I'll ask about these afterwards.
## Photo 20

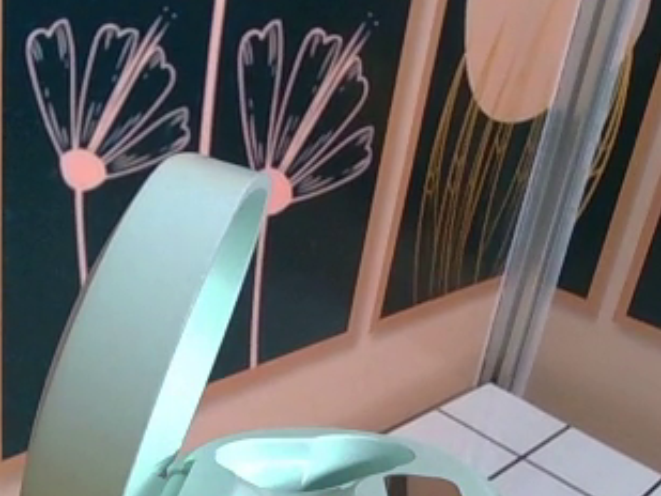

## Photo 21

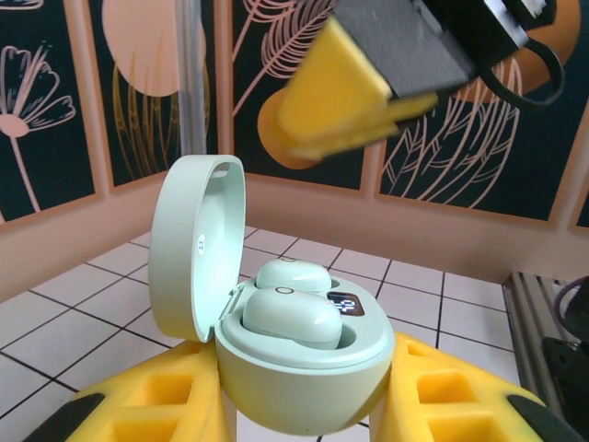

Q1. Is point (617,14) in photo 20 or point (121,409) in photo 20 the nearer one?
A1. point (121,409) in photo 20

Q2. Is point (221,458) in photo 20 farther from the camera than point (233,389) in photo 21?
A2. Yes

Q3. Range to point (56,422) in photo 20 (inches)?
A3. 2.7

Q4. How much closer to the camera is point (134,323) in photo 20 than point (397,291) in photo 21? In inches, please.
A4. 21.6

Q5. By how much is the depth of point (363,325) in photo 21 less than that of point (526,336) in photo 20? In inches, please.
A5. 32.3

